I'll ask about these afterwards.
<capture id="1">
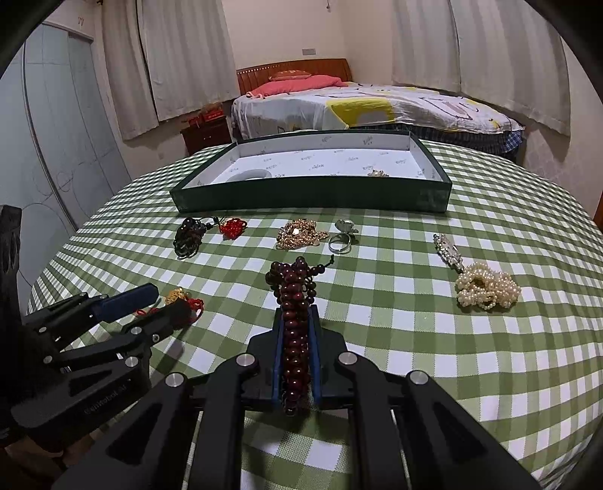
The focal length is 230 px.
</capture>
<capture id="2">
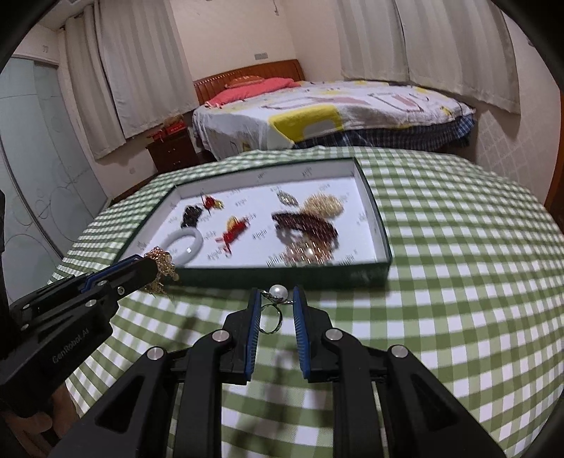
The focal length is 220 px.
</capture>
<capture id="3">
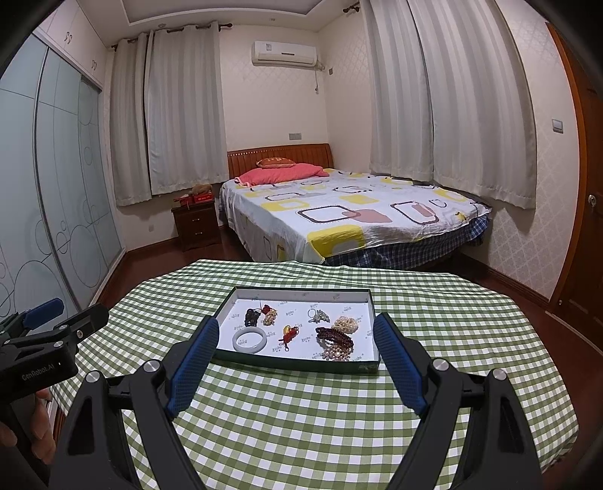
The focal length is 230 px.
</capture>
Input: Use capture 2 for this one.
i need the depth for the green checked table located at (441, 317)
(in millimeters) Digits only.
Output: 129
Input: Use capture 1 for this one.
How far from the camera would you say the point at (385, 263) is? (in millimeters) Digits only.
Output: 160
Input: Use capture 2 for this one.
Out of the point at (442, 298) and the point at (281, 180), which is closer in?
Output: point at (442, 298)
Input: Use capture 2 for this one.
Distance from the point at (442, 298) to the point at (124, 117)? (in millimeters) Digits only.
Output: 2550
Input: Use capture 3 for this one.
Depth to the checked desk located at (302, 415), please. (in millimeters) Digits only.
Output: 275
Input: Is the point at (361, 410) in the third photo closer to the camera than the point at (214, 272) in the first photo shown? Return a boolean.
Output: False
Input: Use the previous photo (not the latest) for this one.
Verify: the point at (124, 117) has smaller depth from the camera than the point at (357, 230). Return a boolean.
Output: False
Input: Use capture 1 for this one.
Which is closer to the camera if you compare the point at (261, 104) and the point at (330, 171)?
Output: point at (330, 171)
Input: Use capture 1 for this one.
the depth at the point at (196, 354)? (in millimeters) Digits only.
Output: 128
